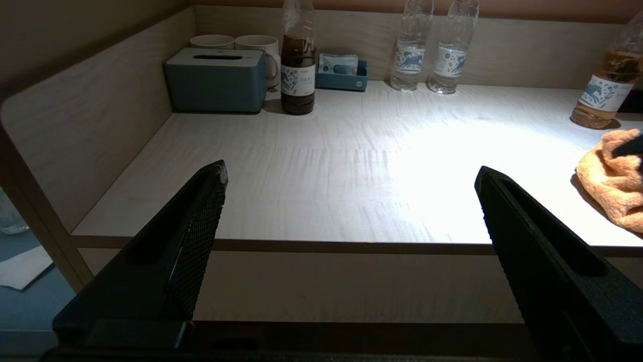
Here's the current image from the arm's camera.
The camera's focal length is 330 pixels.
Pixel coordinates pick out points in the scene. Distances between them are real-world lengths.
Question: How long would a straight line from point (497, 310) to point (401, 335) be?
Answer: 14.0 centimeters

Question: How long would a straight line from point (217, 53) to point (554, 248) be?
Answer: 65.1 centimeters

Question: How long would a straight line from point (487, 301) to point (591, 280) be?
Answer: 43.1 centimeters

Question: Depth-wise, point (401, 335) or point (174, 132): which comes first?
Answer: point (401, 335)

